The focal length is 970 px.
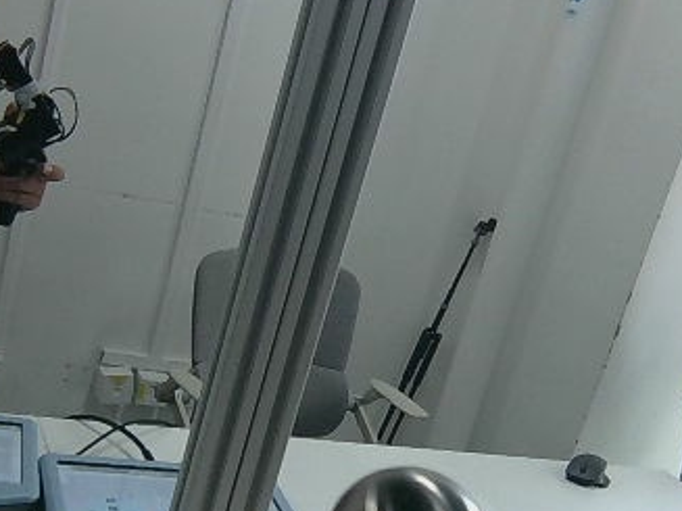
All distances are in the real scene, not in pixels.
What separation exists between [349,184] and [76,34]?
6.547 feet

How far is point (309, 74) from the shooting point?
59.9 centimetres

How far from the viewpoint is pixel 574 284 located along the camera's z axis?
8.600 feet

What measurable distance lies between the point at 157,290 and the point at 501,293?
97.2cm

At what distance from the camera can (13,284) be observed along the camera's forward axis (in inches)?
99.80

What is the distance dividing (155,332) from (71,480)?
1.635 m

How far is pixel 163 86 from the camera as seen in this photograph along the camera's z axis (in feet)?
8.399

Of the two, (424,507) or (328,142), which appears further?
(328,142)

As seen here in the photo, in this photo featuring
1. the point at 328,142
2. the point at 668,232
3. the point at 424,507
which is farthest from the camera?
the point at 668,232

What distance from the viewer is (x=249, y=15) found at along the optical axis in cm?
260.3

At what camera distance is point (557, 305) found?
2.660m

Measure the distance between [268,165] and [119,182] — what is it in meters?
2.046

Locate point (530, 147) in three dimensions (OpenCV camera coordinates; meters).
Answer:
(0.517, -0.293, 2.685)

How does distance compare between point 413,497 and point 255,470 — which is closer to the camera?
point 413,497

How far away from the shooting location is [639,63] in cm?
254.3

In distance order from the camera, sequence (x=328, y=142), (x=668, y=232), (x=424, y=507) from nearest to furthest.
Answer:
1. (x=424, y=507)
2. (x=328, y=142)
3. (x=668, y=232)

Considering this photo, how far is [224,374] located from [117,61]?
2.015 m

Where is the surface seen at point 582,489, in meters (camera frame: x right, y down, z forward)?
(0.419, 0.404, 1.649)

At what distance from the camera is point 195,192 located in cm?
266.9

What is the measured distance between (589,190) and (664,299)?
352 millimetres

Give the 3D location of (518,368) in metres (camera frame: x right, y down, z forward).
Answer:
(0.505, 0.321, 2.745)

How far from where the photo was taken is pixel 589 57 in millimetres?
2625

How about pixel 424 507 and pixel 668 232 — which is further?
pixel 668 232
